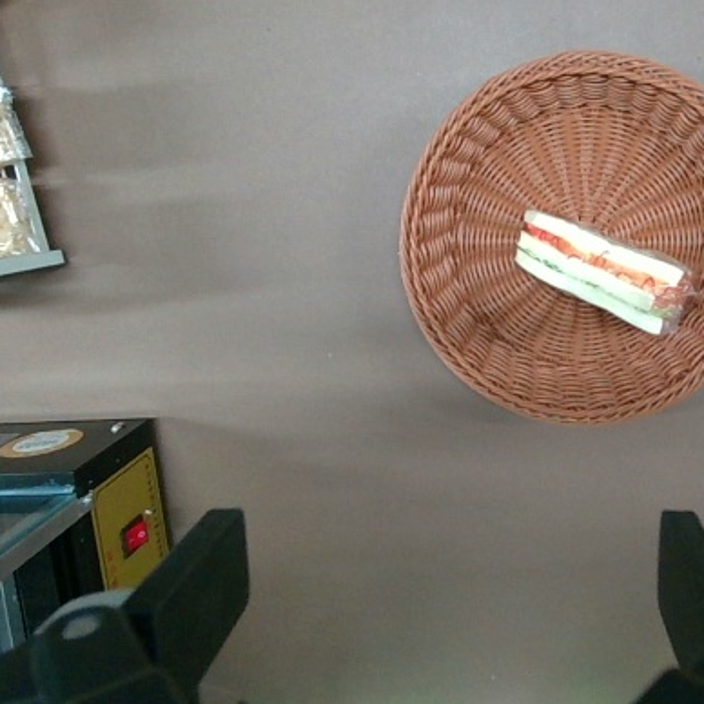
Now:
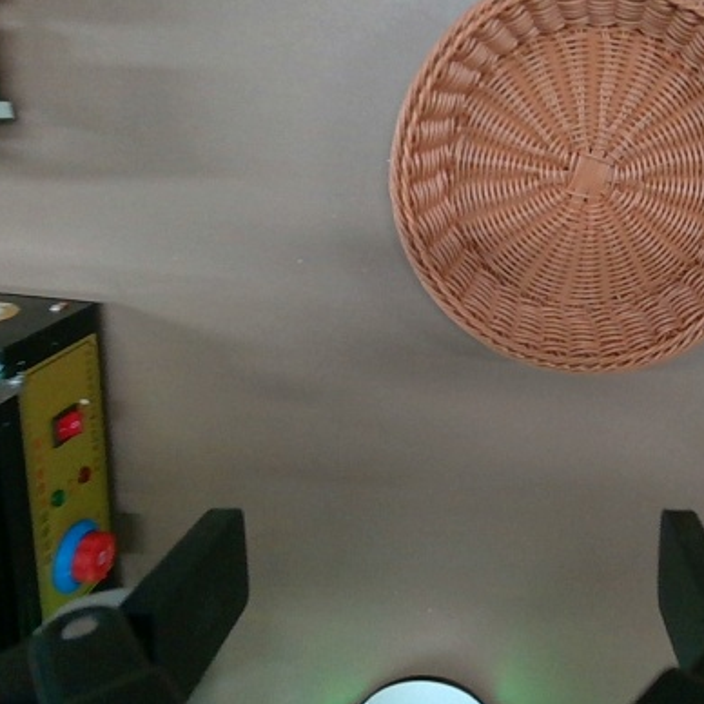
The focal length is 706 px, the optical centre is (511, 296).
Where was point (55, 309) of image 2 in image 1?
[115, 429]
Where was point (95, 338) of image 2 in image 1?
[152, 451]
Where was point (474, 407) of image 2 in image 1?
[508, 470]
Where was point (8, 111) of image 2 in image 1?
[60, 258]
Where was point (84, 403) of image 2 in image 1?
[148, 513]
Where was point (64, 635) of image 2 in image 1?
on the gripper
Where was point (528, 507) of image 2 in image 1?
[574, 561]
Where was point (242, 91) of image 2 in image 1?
[261, 211]
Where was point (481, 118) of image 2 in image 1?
[477, 204]
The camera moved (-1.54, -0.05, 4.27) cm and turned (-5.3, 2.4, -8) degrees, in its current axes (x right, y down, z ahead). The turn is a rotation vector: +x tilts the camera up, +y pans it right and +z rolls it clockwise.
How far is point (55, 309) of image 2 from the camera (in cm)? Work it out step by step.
Same point in image 1: (115, 429)
Lens distortion: small
With the camera's turn undone = (115, 429) rotated by (5.3, -2.4, 8) degrees = (69, 306)
Parallax in x = 69 - 55 = 14 px
Pixels from centre = 69 - 511 = -442 px
Depth = (focal length · move right - pixels from centre · move ahead) / parallax = (706 · (-1.54) - (-442) · 4.27) / 14 = (-1087.24 - (-1887.34)) / 14 = 800.1 / 14 = 57.1 cm
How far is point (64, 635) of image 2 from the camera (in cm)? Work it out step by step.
Same point in image 1: it moves with the camera, so can't triangulate
Depth by eye ≈ 10.2 cm
